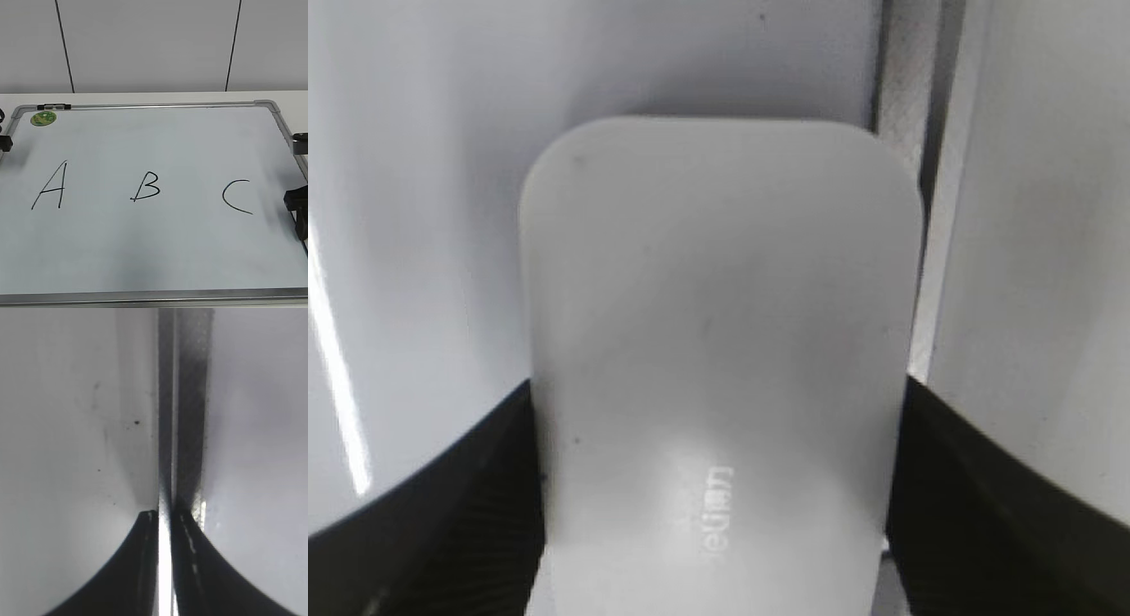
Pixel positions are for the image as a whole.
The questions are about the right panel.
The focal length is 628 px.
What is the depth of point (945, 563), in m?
0.086
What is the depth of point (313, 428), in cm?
15.2
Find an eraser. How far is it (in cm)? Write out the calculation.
Position in the image: (721, 361)
Edge pixels: (533, 366), (904, 366)
Apparent size = 904 - 533 = 371 px
True size ≈ 5.8 cm
Depth = focal length × true size / apparent size = 628 × 5.8 / 371 = 9.8 cm
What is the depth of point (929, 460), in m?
0.092
